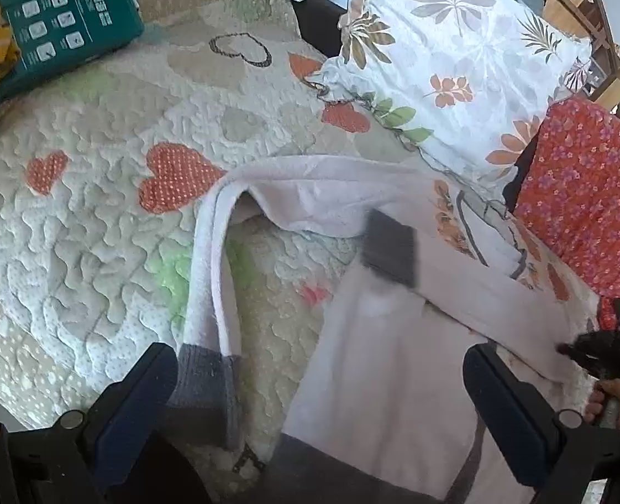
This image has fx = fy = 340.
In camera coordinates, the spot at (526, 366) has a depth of 15.3 inches.
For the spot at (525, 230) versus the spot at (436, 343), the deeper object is the spot at (525, 230).
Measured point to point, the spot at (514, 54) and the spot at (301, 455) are 25.8 inches apart.
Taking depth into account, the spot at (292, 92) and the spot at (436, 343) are 15.8 inches apart.
